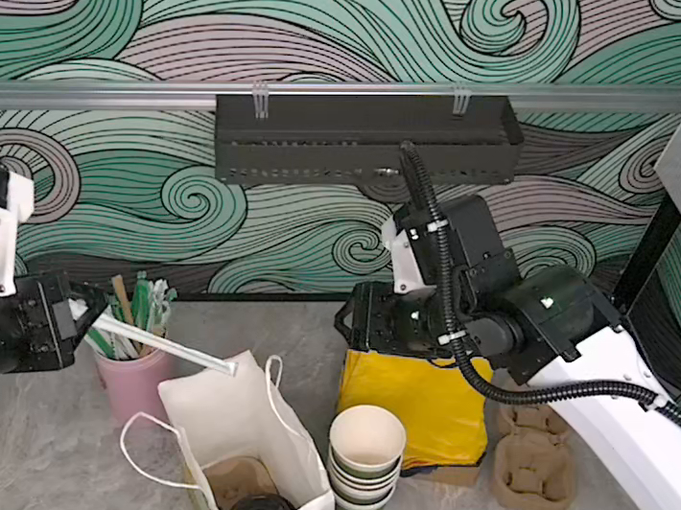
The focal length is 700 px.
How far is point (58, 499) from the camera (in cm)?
98.0
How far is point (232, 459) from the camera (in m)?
0.964
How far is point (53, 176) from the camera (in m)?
1.098
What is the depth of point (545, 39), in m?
0.926
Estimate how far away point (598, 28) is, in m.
0.914
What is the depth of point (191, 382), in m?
0.802
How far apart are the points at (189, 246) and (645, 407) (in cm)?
83.6
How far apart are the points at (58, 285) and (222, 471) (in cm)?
53.7
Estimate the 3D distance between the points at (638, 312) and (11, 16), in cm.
111.5
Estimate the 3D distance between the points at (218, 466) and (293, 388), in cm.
21.6
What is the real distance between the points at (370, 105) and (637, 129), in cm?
40.9
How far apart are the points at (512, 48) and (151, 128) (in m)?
0.513
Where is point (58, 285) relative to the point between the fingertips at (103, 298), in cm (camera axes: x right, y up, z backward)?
-0.8, 0.1, 9.8
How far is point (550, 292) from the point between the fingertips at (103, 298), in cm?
34.3
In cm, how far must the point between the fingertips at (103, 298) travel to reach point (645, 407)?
40.9
